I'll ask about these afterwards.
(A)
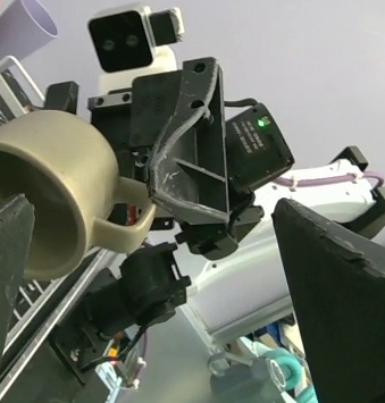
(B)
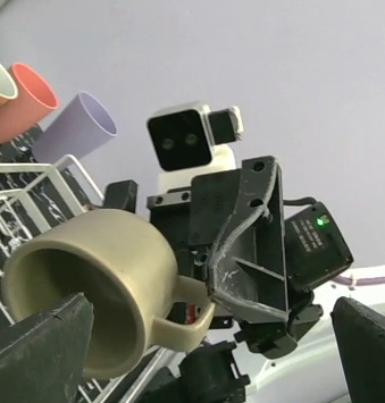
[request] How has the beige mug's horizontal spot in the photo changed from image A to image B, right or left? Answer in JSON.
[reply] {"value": "right"}
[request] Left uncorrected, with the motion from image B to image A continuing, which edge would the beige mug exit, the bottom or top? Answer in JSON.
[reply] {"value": "top"}
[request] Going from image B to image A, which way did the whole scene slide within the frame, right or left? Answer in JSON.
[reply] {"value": "left"}
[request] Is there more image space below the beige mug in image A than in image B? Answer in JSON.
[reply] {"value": "yes"}
